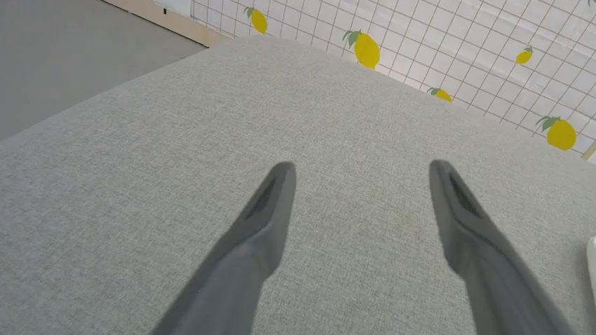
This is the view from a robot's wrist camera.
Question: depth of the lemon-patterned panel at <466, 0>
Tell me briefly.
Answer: 762 millimetres or so.

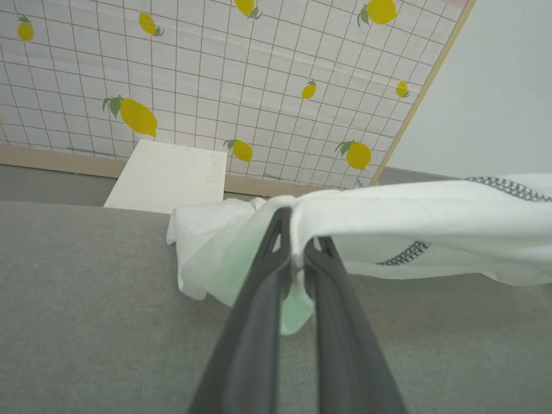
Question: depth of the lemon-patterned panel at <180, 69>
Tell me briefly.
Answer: 608 millimetres or so.

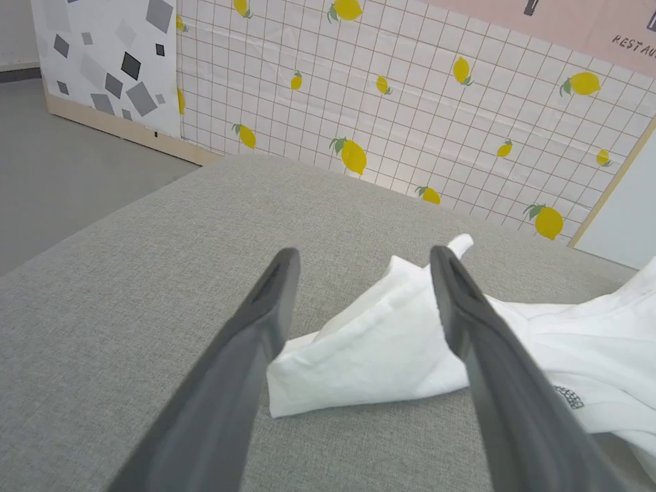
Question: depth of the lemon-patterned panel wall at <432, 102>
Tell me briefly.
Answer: 828 millimetres or so.

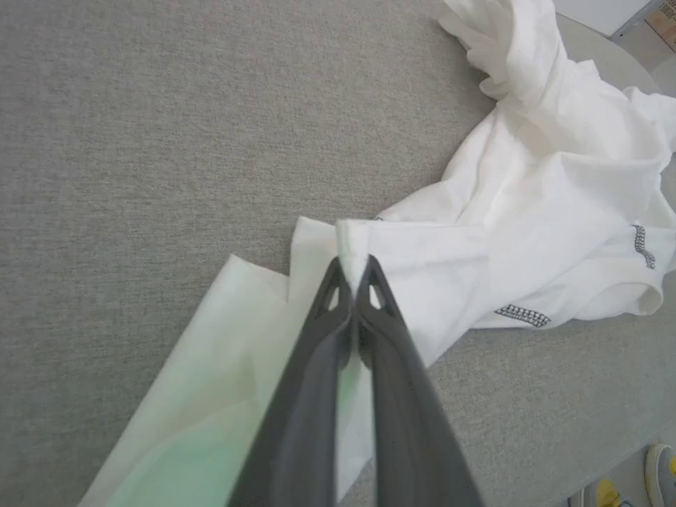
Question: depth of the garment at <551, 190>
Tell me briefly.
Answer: 200 millimetres or so.

